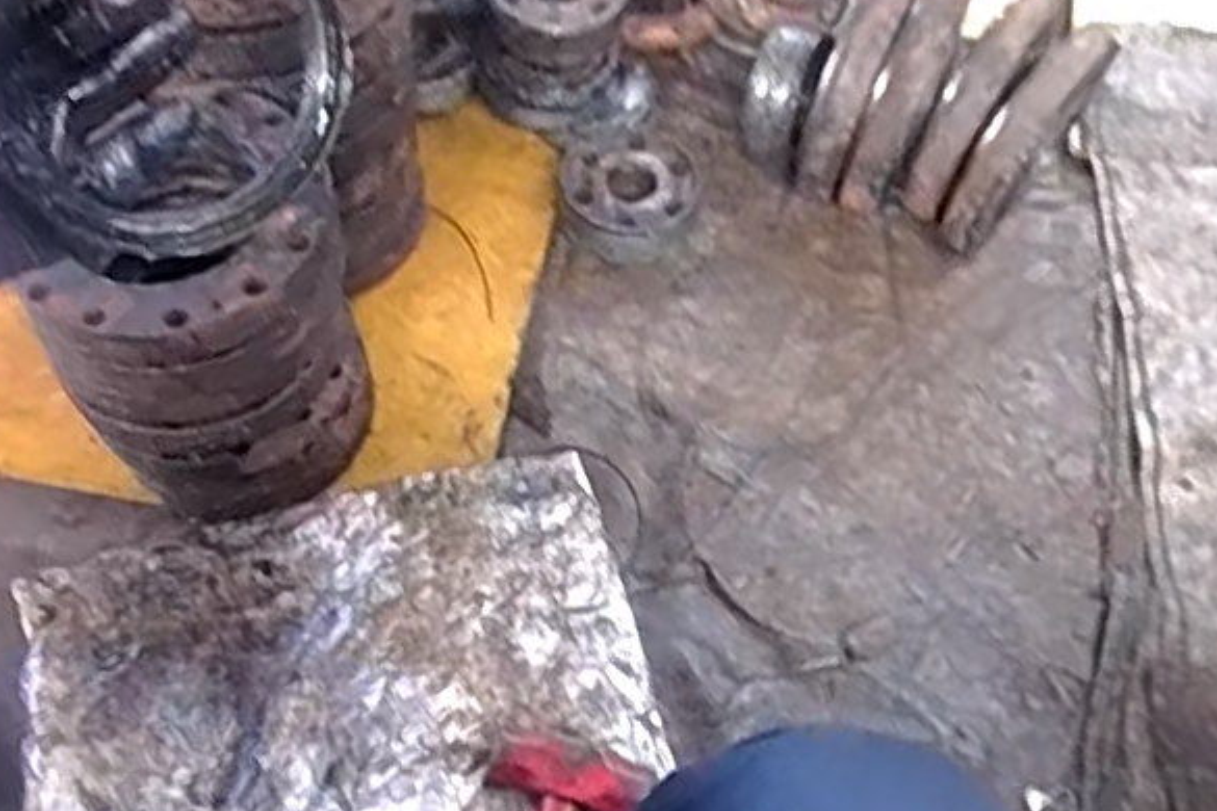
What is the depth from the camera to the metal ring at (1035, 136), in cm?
98.1
